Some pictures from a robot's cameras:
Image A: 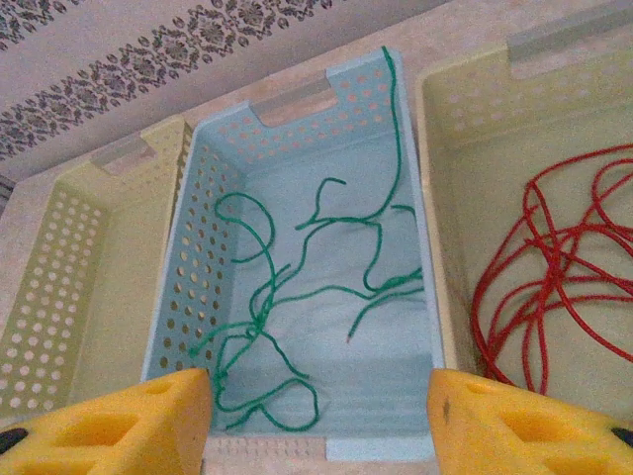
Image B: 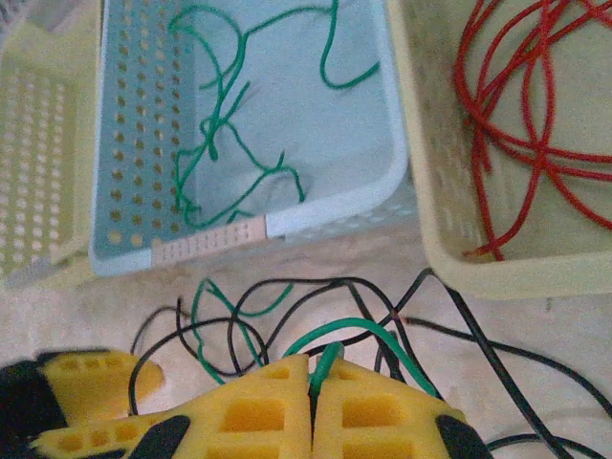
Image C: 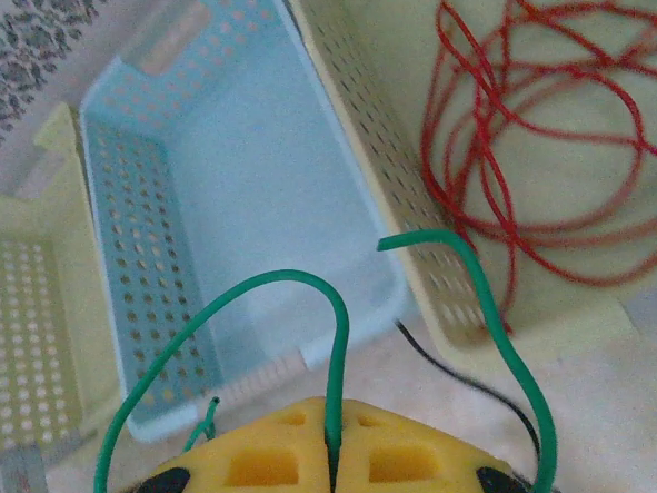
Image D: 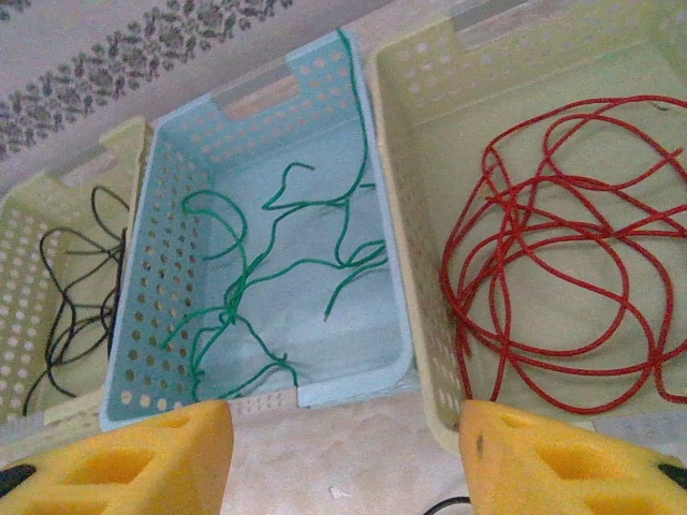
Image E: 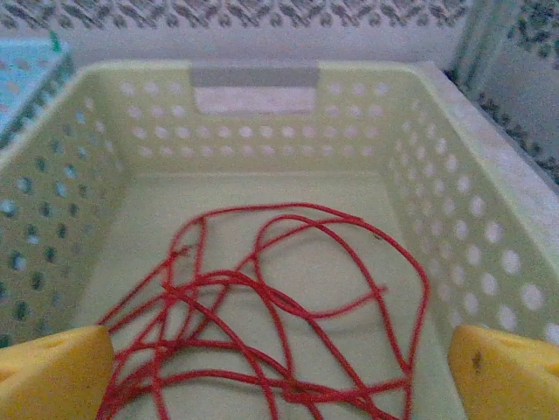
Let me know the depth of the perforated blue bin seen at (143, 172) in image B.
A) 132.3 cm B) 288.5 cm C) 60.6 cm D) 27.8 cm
D
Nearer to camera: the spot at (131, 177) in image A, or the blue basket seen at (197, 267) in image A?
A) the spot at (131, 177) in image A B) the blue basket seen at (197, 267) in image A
B
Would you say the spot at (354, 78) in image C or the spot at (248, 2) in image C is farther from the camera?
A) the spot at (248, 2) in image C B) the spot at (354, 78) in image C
A
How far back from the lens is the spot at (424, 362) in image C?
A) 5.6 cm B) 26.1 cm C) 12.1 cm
B
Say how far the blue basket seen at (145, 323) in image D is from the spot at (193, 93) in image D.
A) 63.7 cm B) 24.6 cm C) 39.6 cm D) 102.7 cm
C
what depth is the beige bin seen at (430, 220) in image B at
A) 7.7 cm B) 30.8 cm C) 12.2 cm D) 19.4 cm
C
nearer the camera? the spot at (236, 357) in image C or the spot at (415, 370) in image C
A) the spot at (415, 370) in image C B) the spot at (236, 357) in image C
A
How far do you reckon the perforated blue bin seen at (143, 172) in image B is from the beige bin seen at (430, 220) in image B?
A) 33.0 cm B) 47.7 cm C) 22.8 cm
C
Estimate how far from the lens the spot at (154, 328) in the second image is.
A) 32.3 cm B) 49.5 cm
A
